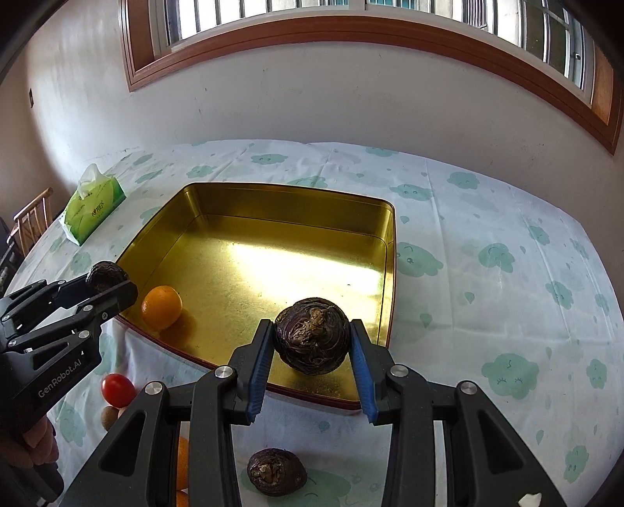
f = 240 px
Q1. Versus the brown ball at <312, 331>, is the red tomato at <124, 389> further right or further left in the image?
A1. Left

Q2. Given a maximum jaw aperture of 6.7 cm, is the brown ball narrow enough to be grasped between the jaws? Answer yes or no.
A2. Yes

